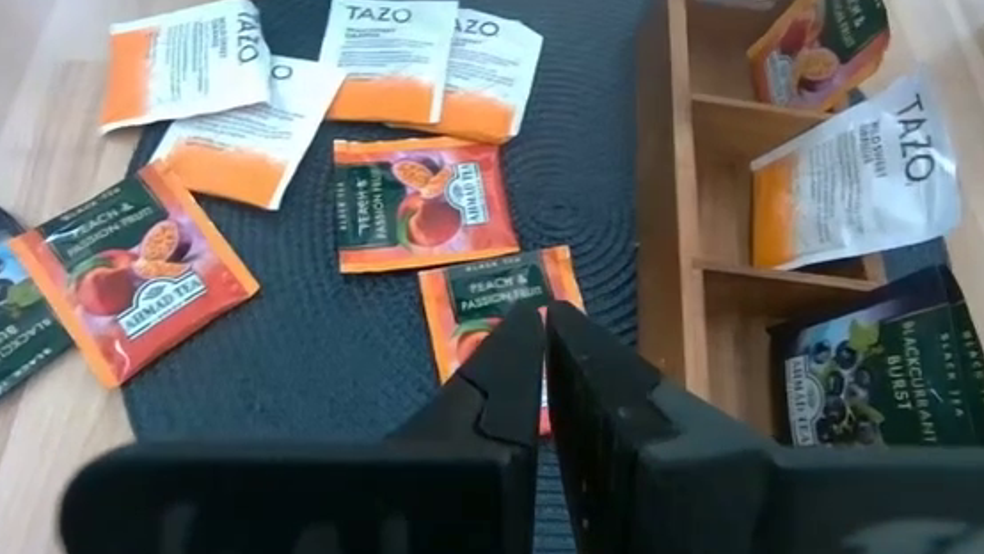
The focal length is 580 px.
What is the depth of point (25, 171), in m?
0.25
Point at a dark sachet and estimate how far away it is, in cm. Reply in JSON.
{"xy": [887, 379], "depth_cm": 18.4}
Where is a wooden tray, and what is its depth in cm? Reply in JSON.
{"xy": [690, 180], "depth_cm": 22.5}
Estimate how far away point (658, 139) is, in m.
0.25
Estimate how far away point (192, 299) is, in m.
0.23
